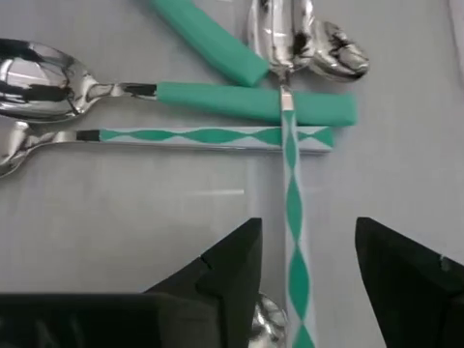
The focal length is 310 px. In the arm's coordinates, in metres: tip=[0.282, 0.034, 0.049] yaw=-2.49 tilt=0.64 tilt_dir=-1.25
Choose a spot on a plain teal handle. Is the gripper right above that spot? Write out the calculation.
Plain teal handle: pixel (228, 54)
Going straight down, the gripper lands at: (270, 236)
Gap right in the picture ≈ -0.028 m
Gap up in the picture ≈ 0.093 m
Picture right, in the arm's axes = (cos(yaw), sin(yaw)) = (cos(-2.49), sin(-2.49)) = (-0.795, -0.606)
Picture up, in the arm's axes = (-sin(yaw), cos(yaw)) = (0.606, -0.795)
Move = gap right × picture right + gap up × picture up = -0.028 × (-0.795, -0.606) + 0.093 × (0.606, -0.795) = (0.079, -0.057) m
New position = tip + move = (0.282, 0.034) + (0.079, -0.057) = (0.361, -0.023) m
Distance to move = √(0.079² + (-0.057)²) = 0.097 m
Lined up (within 0.02 m)? 0.097 ≥ 0.02, so no
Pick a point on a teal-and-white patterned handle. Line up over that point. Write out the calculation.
Teal-and-white patterned handle: pixel (215, 138)
Going straight down, the gripper lands at: (270, 236)
Gap right in the picture ≈ -0.033 m
Gap up in the picture ≈ 0.046 m
Picture right, in the arm's axes = (cos(yaw), sin(yaw)) = (cos(-2.49), sin(-2.49)) = (-0.795, -0.606)
Picture up, in the arm's axes = (-sin(yaw), cos(yaw)) = (0.606, -0.795)
Move = gap right × picture right + gap up × picture up = -0.033 × (-0.795, -0.606) + 0.046 × (0.606, -0.795) = (0.054, -0.017) m
New position = tip + move = (0.282, 0.034) + (0.054, -0.017) = (0.336, 0.017) m
Distance to move = √(0.054² + (-0.017)²) = 0.057 m
Lined up to begin with (within 0.02 m)? 0.057 ≥ 0.02, so no
